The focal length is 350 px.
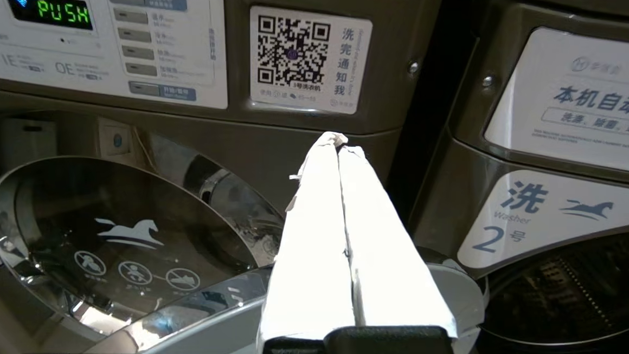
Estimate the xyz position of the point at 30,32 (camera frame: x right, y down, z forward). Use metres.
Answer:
(-0.228, -0.116, 0.273)

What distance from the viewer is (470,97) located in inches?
11.74

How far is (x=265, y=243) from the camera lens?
437mm

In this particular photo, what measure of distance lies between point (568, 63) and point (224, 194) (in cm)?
33.0

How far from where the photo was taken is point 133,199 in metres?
0.409

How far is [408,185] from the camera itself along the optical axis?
0.403m

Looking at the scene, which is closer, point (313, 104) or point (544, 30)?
point (544, 30)

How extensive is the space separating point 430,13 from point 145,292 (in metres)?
0.525

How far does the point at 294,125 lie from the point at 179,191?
162mm

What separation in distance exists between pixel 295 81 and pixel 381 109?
80 mm

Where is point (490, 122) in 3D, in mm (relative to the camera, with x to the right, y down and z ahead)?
(150, -47, 303)

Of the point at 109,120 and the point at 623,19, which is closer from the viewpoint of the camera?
the point at 623,19

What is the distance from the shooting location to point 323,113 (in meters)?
0.313

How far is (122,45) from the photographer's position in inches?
10.79

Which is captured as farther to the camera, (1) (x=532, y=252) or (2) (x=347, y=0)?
(1) (x=532, y=252)

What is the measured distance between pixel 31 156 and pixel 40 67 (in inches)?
5.08

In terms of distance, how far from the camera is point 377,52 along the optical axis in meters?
0.278

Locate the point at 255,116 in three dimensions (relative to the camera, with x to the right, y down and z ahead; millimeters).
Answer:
(-53, -55, 316)

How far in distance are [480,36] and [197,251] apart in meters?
0.400

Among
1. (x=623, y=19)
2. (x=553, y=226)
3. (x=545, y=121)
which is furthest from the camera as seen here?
(x=553, y=226)

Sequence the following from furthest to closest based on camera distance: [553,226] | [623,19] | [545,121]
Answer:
1. [553,226]
2. [545,121]
3. [623,19]

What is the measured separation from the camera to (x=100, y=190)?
40.4cm

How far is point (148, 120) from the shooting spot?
32.3 centimetres
